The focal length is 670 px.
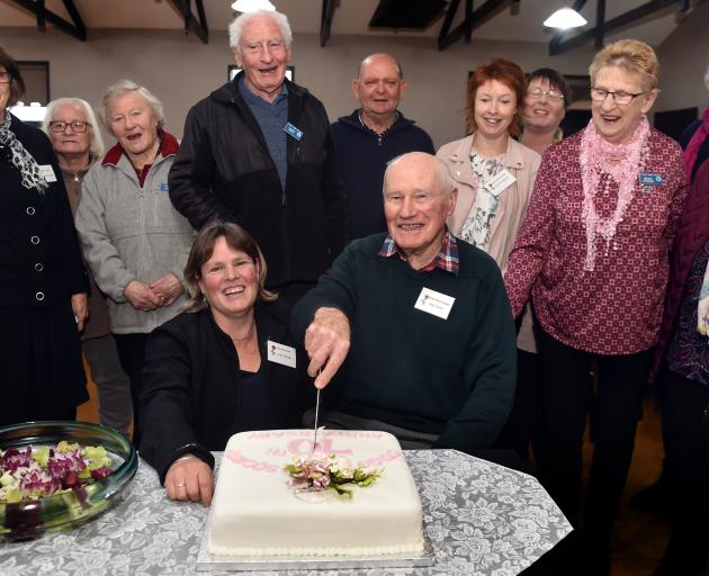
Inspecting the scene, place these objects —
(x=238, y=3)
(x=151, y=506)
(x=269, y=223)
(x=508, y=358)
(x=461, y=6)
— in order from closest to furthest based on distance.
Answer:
(x=151, y=506)
(x=508, y=358)
(x=269, y=223)
(x=238, y=3)
(x=461, y=6)

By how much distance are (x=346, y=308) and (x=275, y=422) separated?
360 millimetres

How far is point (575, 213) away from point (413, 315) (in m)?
0.71

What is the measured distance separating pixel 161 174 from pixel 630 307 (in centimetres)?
179

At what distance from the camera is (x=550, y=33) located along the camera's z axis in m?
10.1

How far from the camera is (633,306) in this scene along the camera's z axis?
82.8 inches

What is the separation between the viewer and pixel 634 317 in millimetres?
2107

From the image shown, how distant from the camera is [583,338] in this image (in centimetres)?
215

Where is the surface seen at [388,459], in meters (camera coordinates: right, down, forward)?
(0.06, 0.30, 1.18)

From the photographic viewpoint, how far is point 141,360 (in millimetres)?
2650

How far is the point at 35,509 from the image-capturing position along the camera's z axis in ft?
3.32

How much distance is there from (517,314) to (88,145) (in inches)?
79.5

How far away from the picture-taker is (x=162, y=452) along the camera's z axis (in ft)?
4.23

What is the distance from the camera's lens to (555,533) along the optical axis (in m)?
1.12

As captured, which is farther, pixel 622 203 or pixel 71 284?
pixel 71 284

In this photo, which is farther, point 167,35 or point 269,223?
point 167,35

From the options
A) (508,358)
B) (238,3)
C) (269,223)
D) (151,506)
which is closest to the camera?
(151,506)

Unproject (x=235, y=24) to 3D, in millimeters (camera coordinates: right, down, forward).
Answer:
(-451, -1002, 2529)

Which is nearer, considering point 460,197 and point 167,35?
point 460,197

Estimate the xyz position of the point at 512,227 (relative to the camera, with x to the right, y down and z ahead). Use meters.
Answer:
(0.59, -0.22, 2.47)

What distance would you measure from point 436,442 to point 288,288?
106 cm

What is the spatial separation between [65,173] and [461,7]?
817 cm

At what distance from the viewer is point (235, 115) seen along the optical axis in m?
2.47
